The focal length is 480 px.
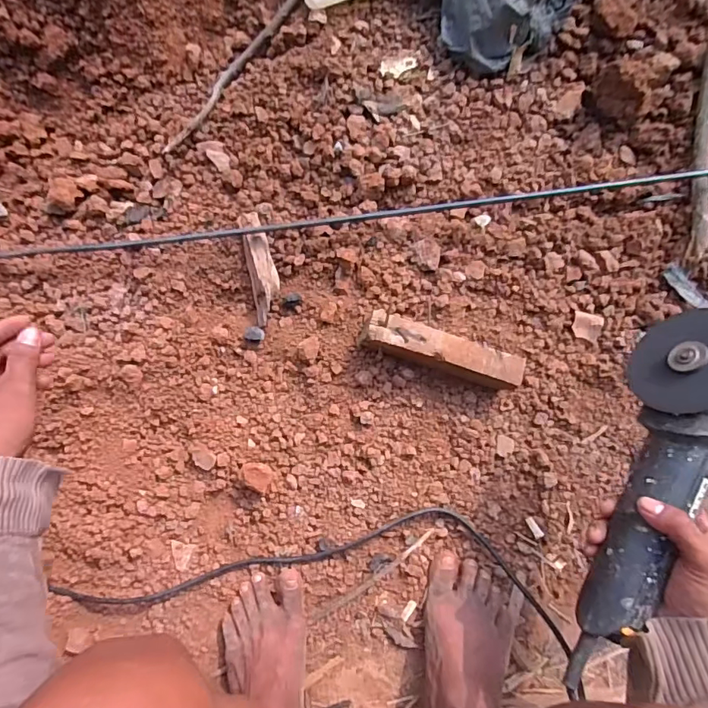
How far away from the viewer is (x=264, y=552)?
22.46 inches

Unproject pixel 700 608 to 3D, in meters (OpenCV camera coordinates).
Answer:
(0.265, 0.197, 0.371)

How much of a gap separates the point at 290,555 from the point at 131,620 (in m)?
0.206

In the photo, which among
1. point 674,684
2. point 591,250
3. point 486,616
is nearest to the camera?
point 674,684

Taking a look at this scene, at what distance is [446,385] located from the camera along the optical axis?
599 mm

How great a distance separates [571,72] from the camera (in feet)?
2.104

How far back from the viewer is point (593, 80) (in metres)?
0.638

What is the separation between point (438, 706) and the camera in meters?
0.487

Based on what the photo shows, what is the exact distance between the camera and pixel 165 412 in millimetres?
580

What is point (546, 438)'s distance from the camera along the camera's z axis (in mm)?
596

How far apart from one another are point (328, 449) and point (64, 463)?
1.081ft

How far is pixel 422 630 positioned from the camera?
0.563m

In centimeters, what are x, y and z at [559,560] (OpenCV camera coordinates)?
(24.7, 25.0, 57.8)

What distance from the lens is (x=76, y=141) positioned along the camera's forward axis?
0.626 meters

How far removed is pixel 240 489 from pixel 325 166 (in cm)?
40.3

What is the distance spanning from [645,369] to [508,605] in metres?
0.317

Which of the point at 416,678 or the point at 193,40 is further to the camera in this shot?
the point at 193,40

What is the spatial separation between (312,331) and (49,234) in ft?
1.166

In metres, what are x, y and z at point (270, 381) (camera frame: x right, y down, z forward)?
(-0.104, 0.035, 0.592)

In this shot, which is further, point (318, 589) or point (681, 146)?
point (681, 146)

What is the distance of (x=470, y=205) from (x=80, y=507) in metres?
0.605

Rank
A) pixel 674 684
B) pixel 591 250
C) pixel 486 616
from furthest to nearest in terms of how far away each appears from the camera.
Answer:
pixel 591 250
pixel 486 616
pixel 674 684

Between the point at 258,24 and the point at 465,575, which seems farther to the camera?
the point at 258,24
